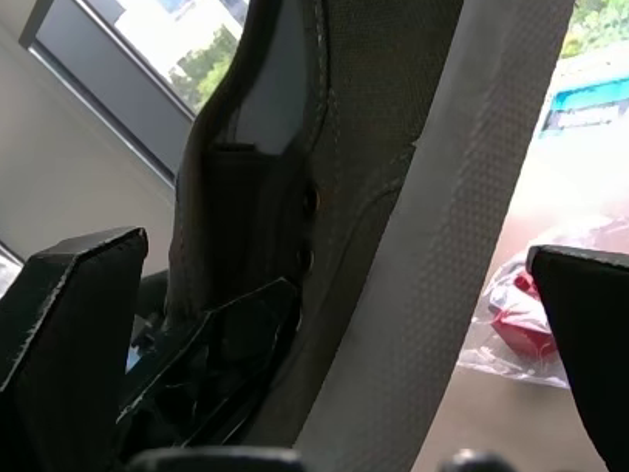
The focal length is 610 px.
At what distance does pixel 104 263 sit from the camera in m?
0.082

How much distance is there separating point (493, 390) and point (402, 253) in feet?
1.203

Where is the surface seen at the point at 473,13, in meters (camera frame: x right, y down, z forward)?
(0.031, -0.043, 0.118)

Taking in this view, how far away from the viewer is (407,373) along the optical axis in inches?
4.34

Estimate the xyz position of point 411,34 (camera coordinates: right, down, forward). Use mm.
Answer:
(20, -41, 126)

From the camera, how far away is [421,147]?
0.391 feet

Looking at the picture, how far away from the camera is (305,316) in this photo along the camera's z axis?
128 mm

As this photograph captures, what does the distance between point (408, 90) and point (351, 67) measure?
0.043 feet

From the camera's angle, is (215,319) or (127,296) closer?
(127,296)

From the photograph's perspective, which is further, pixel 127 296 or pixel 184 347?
pixel 184 347

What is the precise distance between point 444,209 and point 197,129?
63 millimetres

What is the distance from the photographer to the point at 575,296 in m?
0.092

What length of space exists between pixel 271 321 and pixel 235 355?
1.0 centimetres

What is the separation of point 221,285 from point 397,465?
5.5cm

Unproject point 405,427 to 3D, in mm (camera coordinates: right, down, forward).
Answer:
(16, 34, 110)

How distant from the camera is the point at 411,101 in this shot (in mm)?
126

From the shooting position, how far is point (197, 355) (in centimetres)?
13.0

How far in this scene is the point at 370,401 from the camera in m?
0.111

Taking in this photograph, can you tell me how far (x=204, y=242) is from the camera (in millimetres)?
140
